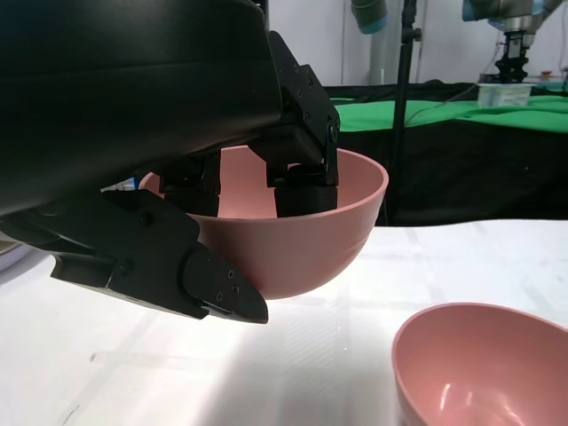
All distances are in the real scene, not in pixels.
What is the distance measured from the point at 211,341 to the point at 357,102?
88.2 centimetres

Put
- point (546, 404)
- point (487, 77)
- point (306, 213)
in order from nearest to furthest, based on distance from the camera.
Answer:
point (306, 213) < point (546, 404) < point (487, 77)

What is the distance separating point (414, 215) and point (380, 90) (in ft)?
1.559

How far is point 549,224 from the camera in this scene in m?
0.489

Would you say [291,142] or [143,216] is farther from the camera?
[291,142]

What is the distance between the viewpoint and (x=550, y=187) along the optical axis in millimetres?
785

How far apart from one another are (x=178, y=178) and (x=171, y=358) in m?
0.183

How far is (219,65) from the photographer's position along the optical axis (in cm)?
7.3

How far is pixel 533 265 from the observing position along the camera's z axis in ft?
1.272

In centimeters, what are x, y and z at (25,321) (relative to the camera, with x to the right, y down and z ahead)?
(-22.6, 9.4, 29.9)

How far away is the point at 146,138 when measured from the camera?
0.065m

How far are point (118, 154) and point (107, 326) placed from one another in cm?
29.0

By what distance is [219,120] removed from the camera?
75mm

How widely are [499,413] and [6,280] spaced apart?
1.427 ft

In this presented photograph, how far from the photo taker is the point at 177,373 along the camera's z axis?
0.849ft

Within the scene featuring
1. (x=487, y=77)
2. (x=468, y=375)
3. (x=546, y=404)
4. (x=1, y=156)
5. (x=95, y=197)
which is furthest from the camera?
(x=487, y=77)

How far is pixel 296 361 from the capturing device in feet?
0.886

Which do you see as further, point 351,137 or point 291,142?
point 351,137

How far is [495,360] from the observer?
0.227 m

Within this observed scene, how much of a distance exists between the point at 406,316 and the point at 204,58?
0.303 meters

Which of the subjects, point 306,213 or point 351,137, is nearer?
point 306,213

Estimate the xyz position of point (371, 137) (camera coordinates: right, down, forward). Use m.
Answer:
(0.184, -0.169, 0.784)

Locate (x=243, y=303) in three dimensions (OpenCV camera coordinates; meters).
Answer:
(-0.016, 0.032, 0.126)
